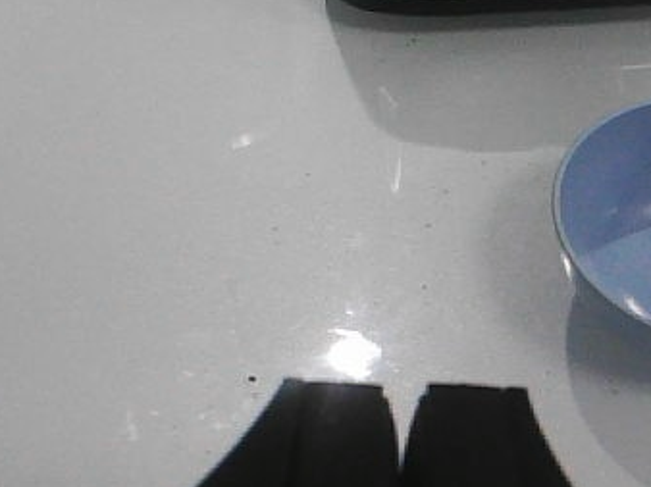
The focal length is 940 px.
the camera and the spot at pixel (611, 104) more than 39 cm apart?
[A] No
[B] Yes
[B] Yes
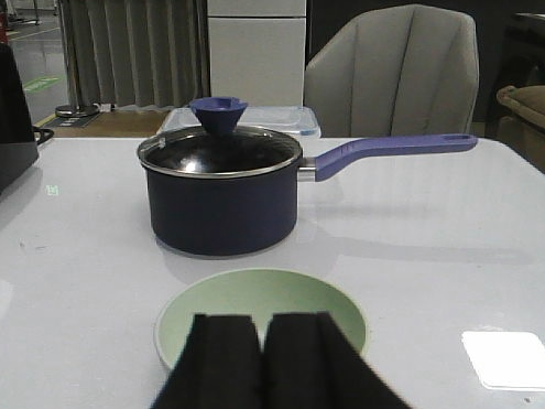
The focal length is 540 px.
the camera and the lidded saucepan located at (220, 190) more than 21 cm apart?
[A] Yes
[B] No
[A] Yes
